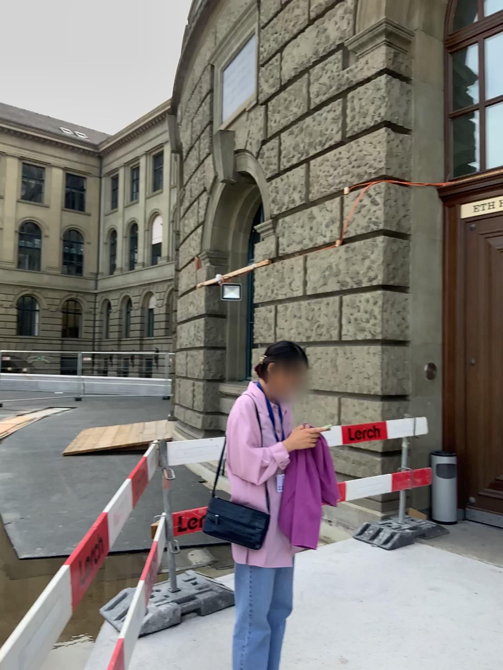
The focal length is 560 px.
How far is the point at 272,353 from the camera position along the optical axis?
2.41 metres

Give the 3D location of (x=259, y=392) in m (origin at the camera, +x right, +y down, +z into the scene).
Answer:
(0.03, 0.26, 2.45)

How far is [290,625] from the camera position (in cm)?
316

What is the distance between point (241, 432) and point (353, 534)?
9.44 ft

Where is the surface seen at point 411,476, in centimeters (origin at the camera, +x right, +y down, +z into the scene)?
(136, 123, 478)

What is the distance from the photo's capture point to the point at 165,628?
125 inches

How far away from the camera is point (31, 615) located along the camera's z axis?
1.30m

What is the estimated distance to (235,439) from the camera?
7.68 ft

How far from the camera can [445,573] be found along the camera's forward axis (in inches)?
156

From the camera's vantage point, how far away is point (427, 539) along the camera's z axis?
4637 mm

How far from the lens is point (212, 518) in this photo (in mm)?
2314

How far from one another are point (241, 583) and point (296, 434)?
2.21 feet

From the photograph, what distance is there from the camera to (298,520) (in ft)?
7.71

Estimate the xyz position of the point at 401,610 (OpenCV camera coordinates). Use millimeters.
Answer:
(901, 1683, 3398)
